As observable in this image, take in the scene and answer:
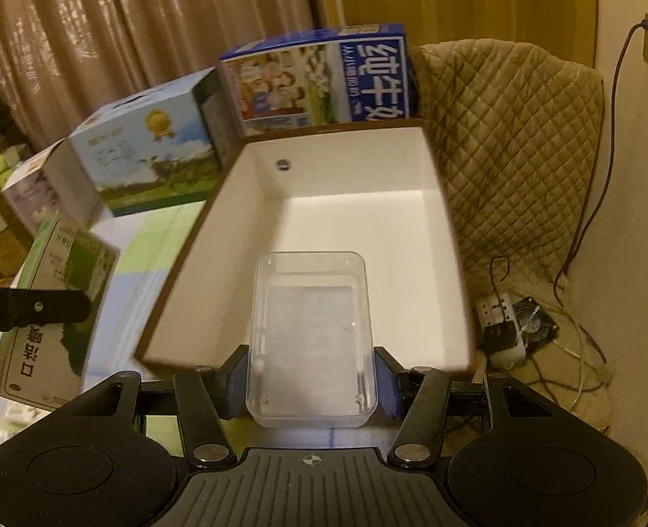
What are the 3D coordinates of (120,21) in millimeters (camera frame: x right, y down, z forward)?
(-829, -1019, 977)

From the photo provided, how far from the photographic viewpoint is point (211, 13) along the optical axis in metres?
1.08

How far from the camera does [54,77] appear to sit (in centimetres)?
112.4

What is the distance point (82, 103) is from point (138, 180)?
51.61 inches

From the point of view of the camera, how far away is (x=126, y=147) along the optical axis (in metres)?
0.49

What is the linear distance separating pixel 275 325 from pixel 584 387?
0.70 m

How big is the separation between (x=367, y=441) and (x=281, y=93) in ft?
1.55

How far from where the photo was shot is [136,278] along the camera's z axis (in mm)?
467

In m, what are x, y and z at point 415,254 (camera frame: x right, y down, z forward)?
(0.111, -0.011, 0.406)

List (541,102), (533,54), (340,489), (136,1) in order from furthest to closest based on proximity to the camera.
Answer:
(136,1) > (541,102) > (533,54) > (340,489)

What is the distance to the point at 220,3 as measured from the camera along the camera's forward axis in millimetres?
1049

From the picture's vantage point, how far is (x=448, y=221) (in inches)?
11.13

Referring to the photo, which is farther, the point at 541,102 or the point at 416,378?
the point at 541,102

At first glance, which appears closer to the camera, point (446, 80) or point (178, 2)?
point (446, 80)

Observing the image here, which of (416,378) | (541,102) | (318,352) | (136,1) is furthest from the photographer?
(136,1)

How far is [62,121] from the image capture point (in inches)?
51.32

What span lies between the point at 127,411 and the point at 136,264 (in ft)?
1.63

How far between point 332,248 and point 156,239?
0.30 meters

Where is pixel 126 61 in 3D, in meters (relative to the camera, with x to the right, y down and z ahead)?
(-0.837, -0.882, 1.113)

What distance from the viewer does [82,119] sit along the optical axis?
4.356 ft

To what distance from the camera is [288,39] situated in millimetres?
433

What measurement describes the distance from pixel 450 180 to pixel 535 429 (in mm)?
576

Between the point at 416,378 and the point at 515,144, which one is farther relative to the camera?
the point at 515,144
